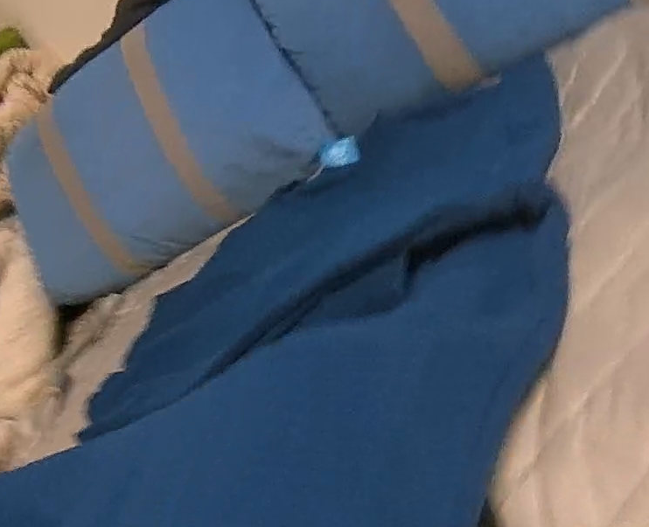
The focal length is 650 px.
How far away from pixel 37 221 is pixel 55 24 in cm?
51.2

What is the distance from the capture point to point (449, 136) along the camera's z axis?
53.9cm

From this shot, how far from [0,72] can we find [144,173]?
0.598m

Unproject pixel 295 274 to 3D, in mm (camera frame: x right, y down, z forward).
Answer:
(-24, 9, 533)

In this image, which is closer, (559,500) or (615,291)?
(559,500)

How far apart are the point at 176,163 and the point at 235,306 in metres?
0.380

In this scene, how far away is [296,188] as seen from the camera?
760mm

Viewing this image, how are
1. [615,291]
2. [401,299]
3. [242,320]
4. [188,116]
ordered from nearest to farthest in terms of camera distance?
[615,291] < [401,299] < [242,320] < [188,116]

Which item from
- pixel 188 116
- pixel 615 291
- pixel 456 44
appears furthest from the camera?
pixel 188 116

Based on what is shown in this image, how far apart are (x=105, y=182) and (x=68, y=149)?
3.78 inches

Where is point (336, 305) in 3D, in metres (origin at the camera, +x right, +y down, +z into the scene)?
(0.008, 0.027, 0.425)

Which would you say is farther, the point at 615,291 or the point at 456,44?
the point at 456,44

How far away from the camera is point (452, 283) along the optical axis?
1.213 ft

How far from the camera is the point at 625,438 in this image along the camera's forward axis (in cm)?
23.9

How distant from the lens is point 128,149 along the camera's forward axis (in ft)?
2.977

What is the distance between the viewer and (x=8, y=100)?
1.195 m

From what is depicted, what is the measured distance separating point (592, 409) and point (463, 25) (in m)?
0.500

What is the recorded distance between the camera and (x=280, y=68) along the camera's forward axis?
78.9 cm

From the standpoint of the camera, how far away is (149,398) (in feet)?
1.760

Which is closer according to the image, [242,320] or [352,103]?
[242,320]

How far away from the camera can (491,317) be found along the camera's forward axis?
1.045ft

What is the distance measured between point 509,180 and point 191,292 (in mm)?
407

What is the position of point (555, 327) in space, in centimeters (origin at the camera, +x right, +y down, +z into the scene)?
(11.0, 2.8, 29.8)
